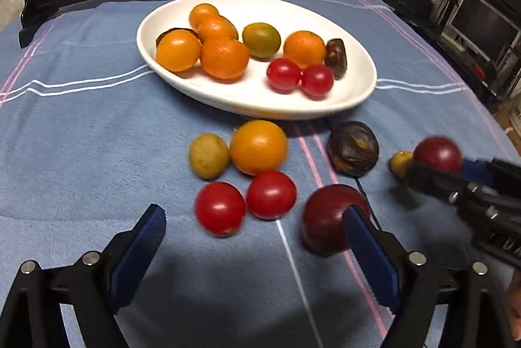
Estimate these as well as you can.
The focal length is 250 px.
- Edge to edge, how wide is the yellowish fruit at (208, 156)? Give it in m. Reply in plain English.
- The yellowish fruit at (208, 156) is approximately 0.027 m in width.
- Now find how far the dark wrinkled fruit at (353, 148) is from the small yellow fruit at (400, 164). Give it in m. Reply in plain English.
- The distance from the small yellow fruit at (400, 164) to the dark wrinkled fruit at (353, 148) is 0.048 m.
- How far into the scene is the yellowish fruit at (208, 156), counting from the camera? Give it in m. Reply in plain English.
- The distance from the camera to the yellowish fruit at (208, 156) is 0.149 m.
